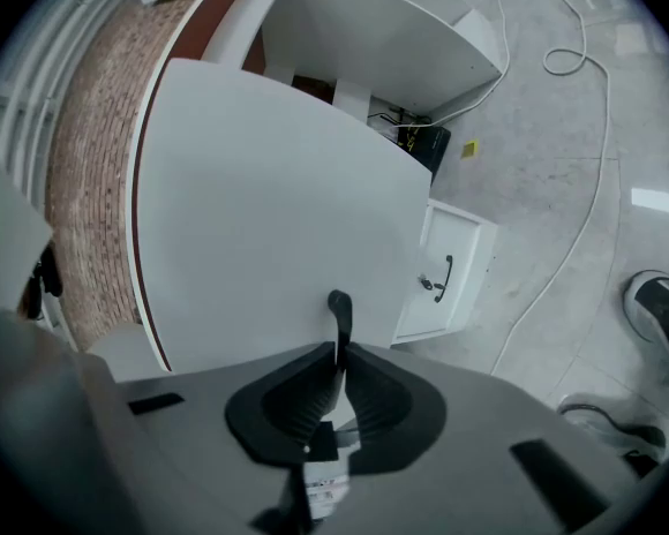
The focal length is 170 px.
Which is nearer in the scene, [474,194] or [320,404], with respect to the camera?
[320,404]

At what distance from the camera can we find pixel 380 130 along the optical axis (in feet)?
1.941

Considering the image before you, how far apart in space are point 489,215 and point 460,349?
0.428 meters

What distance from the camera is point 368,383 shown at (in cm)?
8.0

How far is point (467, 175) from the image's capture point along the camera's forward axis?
0.429m

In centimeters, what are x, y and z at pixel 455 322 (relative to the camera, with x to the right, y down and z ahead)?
(36.3, 16.9, 45.6)

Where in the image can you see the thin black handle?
(338, 314)

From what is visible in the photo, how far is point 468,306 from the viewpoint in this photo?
17.40 inches

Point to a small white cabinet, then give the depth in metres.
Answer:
(452, 279), 0.400 metres

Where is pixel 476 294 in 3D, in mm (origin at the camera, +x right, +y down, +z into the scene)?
(421, 84, 431)

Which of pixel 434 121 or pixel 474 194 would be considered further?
pixel 434 121

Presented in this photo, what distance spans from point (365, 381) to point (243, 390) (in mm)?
59

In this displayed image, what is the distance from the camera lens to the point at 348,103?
0.490 meters

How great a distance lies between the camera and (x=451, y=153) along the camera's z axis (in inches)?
18.46

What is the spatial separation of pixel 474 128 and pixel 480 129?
0.89 inches

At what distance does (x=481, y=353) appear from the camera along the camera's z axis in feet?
1.310

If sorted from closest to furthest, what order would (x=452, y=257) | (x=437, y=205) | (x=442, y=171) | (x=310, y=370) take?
(x=310, y=370), (x=437, y=205), (x=452, y=257), (x=442, y=171)

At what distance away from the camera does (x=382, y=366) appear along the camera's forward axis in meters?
0.076
